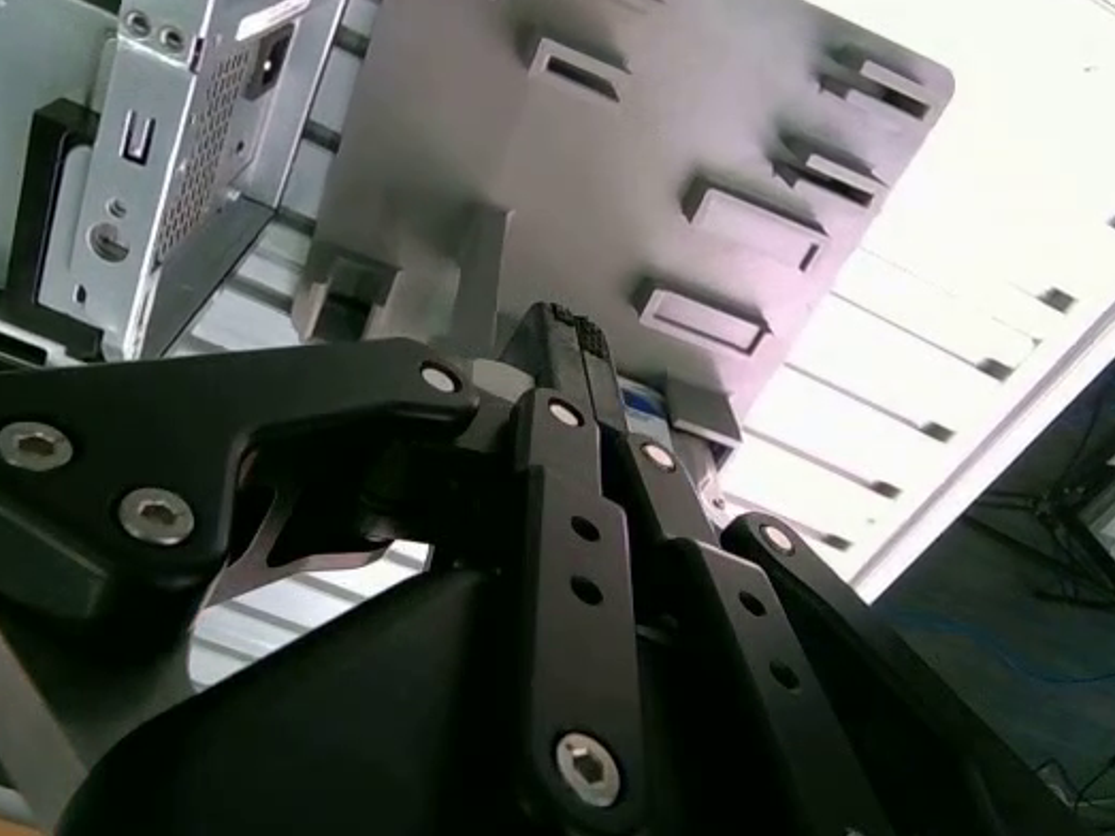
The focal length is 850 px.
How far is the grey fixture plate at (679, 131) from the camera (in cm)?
35.0
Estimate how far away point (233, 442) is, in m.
0.087
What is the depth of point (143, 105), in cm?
17.6
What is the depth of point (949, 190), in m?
0.350
